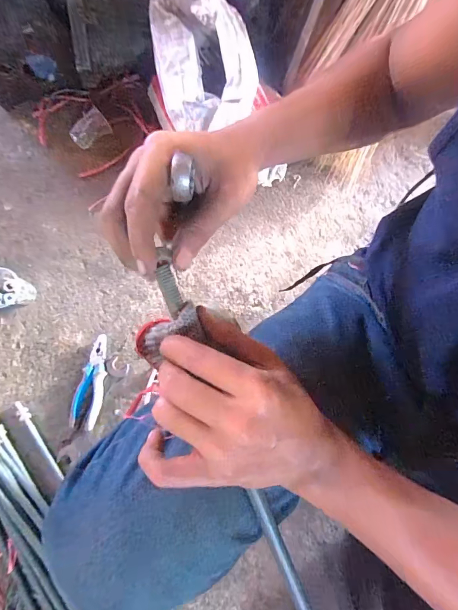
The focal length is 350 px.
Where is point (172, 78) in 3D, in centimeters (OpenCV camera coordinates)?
(-11.5, -46.5, 71.4)

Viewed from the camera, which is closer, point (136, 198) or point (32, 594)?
point (136, 198)

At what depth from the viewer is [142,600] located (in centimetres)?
22.2

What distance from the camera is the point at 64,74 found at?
0.863 m

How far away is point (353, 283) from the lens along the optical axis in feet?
1.373

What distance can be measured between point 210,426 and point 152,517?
8.7 centimetres

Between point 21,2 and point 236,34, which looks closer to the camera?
point 236,34

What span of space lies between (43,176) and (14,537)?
29.22 inches

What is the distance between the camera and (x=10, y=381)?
0.703m

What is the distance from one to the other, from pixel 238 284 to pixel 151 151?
1.858 feet

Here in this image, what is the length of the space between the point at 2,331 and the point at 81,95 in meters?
0.629

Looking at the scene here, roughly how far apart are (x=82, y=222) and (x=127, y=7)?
19.40 inches

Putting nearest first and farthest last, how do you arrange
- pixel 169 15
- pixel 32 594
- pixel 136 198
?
pixel 136 198 → pixel 32 594 → pixel 169 15

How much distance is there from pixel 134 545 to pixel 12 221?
0.806m

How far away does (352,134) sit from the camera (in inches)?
13.18

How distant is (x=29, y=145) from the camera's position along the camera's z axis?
33.53 inches

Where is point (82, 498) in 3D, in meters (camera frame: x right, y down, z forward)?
(-0.099, 0.131, 0.244)

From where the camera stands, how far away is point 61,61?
835mm

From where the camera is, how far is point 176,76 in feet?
2.335

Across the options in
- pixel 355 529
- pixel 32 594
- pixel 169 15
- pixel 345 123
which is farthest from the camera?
pixel 169 15

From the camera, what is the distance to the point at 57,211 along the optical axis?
82.3 centimetres

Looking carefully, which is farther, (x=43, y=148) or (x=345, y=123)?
(x=43, y=148)

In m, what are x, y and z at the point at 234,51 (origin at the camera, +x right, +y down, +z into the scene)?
(0.011, -0.451, 0.616)
